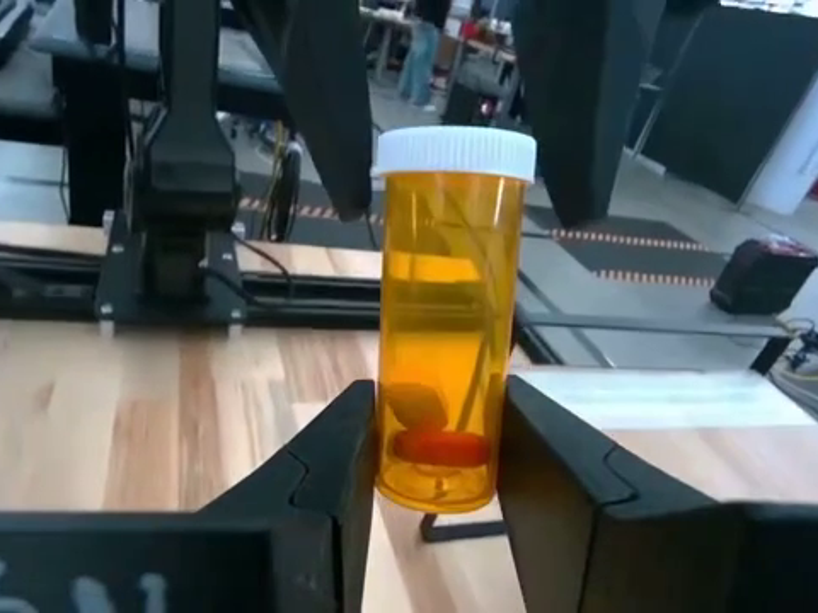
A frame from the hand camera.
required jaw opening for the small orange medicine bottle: 2 centimeters
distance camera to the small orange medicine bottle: 9 centimeters
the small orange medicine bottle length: 6 centimeters
